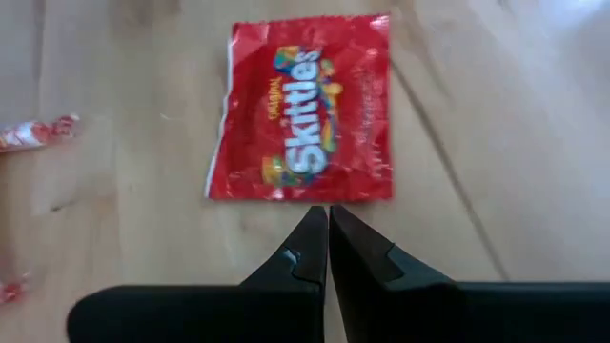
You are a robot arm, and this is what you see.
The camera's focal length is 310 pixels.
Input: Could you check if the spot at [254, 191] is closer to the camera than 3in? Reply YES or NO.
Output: NO.
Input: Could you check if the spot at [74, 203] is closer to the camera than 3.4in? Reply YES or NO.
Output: NO.
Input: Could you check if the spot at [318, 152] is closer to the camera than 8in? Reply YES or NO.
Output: YES.
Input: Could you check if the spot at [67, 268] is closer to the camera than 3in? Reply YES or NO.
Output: NO.
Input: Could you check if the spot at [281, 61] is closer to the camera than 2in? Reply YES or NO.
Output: NO.
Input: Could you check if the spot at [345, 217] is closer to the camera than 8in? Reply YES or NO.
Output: YES.
